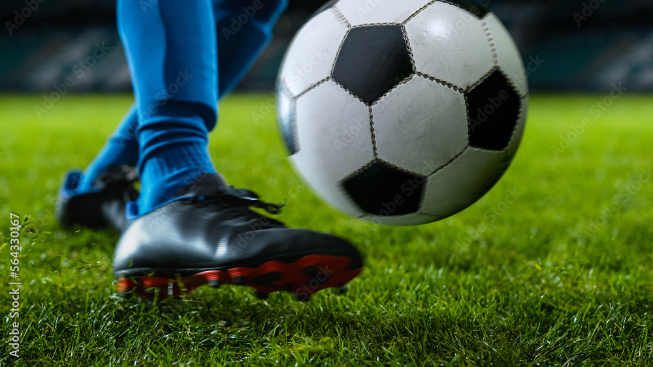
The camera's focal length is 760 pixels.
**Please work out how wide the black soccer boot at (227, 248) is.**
9.7 centimeters

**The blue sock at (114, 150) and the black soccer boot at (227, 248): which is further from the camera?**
The blue sock

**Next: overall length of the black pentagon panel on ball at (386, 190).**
7.8 centimeters

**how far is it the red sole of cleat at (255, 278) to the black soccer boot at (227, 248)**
3.8 centimeters

